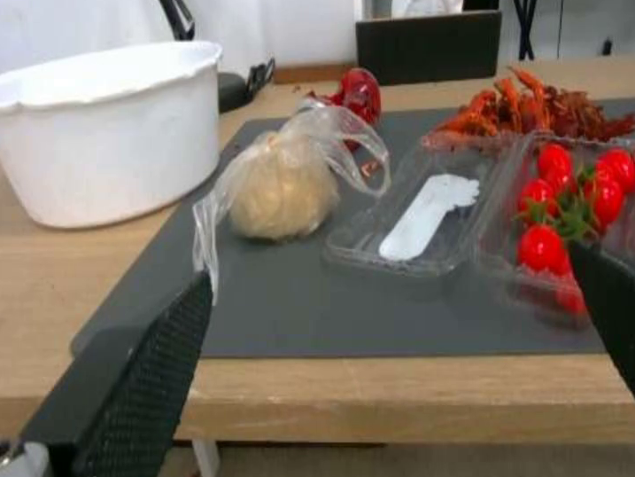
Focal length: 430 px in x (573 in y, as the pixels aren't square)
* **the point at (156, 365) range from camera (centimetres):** 9.3
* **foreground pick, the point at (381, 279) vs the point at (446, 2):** point at (381, 279)
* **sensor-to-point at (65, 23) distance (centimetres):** 85.4
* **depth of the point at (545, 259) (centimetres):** 24.8
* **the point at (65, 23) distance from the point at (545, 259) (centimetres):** 91.8
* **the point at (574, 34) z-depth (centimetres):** 254.1
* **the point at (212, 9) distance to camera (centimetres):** 81.4
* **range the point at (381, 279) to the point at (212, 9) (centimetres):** 66.9
